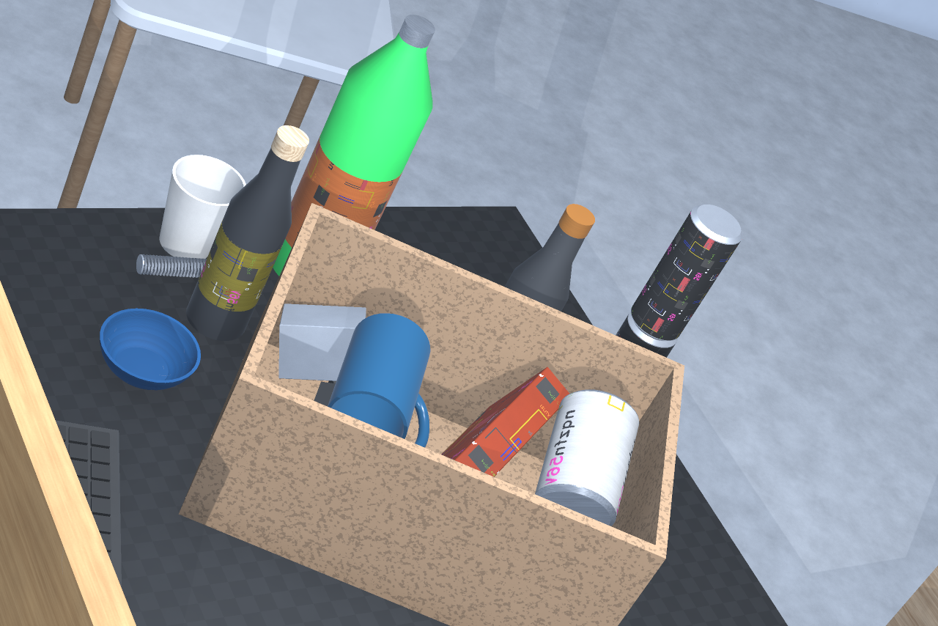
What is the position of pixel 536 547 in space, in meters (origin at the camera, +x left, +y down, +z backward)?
(-0.056, 0.195, -1.493)

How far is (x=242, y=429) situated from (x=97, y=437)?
6.03 inches

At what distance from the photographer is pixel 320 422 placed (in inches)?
57.03

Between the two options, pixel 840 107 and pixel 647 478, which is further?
pixel 840 107

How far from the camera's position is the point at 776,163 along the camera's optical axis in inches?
154.85

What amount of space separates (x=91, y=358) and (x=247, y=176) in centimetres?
154.9

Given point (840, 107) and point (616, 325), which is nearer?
point (616, 325)

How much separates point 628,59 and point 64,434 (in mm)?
2671

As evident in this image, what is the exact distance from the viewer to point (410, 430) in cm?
172.4

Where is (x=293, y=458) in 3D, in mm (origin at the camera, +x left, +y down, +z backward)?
(145, 120, -1477)

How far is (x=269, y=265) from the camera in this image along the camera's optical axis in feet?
5.475

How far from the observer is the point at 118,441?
1.551m

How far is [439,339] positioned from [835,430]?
175.2 cm

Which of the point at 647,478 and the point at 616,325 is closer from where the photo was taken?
the point at 647,478

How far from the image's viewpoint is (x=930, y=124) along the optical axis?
4376mm

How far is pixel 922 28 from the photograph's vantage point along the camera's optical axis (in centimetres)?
473.6

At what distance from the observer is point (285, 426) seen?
1.457 m
